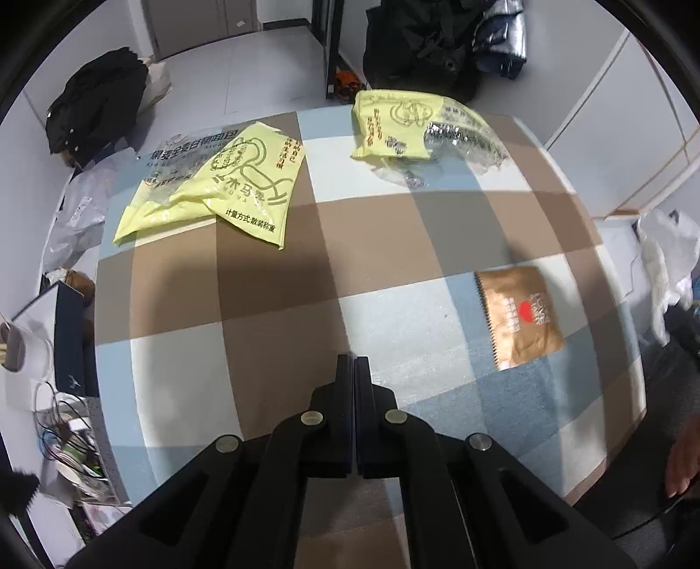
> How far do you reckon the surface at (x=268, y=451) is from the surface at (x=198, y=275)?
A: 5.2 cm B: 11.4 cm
B
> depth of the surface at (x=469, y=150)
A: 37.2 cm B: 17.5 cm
B
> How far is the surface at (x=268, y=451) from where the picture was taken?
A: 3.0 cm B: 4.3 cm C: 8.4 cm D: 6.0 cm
D
